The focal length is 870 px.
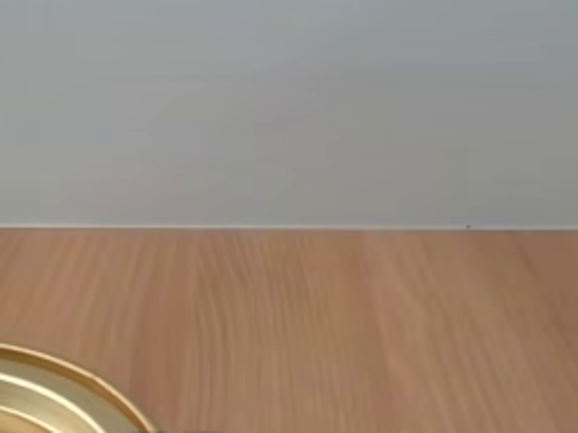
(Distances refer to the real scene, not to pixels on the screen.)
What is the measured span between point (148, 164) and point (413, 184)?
0.151 m

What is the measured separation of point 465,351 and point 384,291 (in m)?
0.061

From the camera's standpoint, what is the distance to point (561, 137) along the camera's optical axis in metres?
0.487

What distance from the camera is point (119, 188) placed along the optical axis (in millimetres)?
495

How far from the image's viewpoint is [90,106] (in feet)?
1.548

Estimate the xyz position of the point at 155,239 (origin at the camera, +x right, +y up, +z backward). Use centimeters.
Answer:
(-7.6, -1.4, -49.0)

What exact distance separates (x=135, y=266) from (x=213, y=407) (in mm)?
127

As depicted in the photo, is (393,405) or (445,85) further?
(445,85)

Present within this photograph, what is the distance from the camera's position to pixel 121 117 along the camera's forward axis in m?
0.475

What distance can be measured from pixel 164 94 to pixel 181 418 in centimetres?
19.0

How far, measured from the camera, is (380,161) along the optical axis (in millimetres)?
492

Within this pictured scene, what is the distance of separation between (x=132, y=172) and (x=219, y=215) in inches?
2.18

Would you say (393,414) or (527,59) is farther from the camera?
(527,59)

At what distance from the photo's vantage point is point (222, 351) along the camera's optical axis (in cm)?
39.6

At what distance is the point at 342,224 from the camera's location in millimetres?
509

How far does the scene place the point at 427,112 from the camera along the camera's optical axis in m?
0.479

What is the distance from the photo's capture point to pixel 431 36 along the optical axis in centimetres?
45.9

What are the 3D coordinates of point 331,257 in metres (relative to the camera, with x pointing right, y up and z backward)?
(0.023, -0.023, -0.478)

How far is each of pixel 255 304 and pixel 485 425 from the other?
0.132m

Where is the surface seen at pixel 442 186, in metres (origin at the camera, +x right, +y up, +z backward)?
(0.087, 0.017, -0.499)
